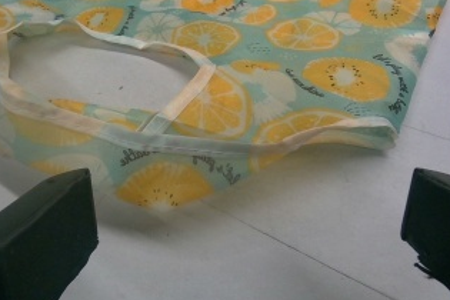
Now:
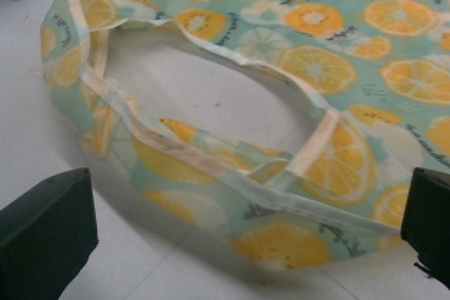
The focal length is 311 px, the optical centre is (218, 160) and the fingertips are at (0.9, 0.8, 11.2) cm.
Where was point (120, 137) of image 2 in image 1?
out of view
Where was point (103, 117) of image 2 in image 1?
out of view
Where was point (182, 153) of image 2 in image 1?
[56, 118]
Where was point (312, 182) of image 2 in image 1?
[185, 123]
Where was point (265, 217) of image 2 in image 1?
[139, 160]
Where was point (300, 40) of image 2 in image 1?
[192, 18]
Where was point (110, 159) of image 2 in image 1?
out of view
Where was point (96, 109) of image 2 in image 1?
out of view
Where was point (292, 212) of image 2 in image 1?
[164, 150]
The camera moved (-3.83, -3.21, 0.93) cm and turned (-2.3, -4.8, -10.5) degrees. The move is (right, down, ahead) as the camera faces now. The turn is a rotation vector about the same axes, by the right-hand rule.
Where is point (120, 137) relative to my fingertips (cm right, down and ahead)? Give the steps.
Same point in image 1: out of view, so can't triangulate
Depth by eye ≈ 13.5 cm
Right of the camera = (x - centre x) · depth / focal length = (120 - 218) · 13.5 / 311 = -4.3 cm
Down from the camera = (y - centre y) · depth / focal length = (137 - 160) · 13.5 / 311 = -1.0 cm
From the fingertips = (right, down, depth) - fingertips = (-4.3, -1.0, 13.5) - (0.9, 0.8, 11.2) = (-5.2, -1.8, 2.3) cm
Would closing now pinch that exact spot? no
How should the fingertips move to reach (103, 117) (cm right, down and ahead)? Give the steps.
Same point in image 1: out of view, so can't triangulate
Depth by eye ≈ 14.1 cm
Right of the camera = (x - centre x) · depth / focal length = (103 - 218) · 14.1 / 311 = -5.2 cm
Down from the camera = (y - centre y) · depth / focal length = (117 - 160) · 14.1 / 311 = -1.9 cm
From the fingertips = (right, down, depth) - fingertips = (-5.2, -1.9, 14.1) - (0.9, 0.8, 11.2) = (-6.1, -2.7, 2.9) cm
Would closing now pinch that exact spot? no
